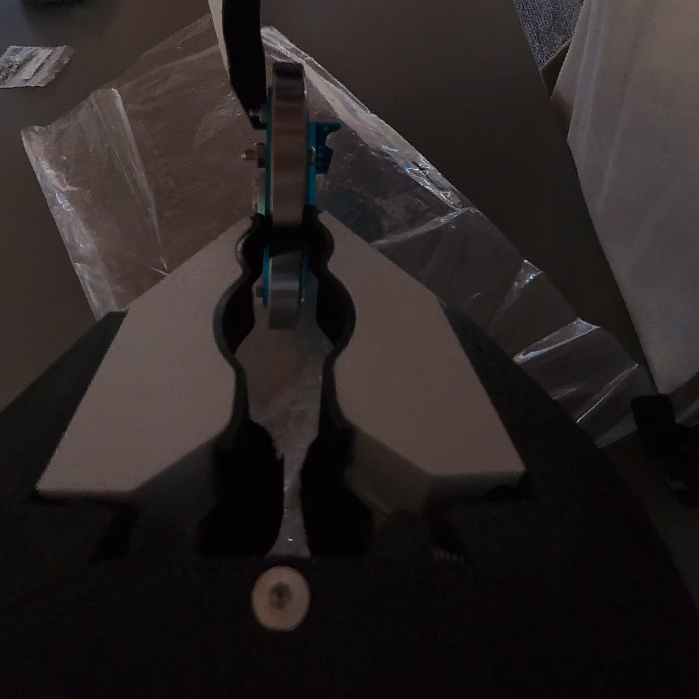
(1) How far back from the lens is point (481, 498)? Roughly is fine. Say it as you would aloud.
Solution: seven centimetres
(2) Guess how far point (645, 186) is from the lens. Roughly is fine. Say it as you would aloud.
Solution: eighteen centimetres
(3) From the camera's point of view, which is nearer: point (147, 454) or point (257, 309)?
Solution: point (147, 454)
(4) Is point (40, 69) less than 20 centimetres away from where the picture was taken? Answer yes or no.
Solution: no
